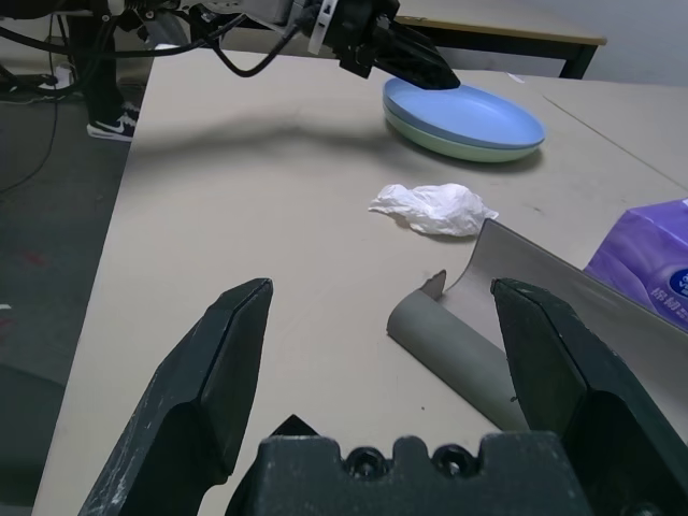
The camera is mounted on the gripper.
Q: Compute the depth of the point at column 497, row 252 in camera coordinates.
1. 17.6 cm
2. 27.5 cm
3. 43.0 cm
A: 2
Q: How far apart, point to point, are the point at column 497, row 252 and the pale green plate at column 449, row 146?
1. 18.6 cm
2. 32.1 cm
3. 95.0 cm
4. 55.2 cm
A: 1
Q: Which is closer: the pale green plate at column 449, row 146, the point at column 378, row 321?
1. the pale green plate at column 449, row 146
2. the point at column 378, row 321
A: 2
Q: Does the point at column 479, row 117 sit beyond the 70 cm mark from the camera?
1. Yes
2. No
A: 2
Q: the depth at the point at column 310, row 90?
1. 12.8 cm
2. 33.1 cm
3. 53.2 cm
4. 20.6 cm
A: 3
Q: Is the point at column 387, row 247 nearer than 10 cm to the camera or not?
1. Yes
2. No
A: 2
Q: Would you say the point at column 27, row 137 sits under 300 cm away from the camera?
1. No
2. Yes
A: 2
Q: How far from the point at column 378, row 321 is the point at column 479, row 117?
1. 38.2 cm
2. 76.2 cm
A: 1
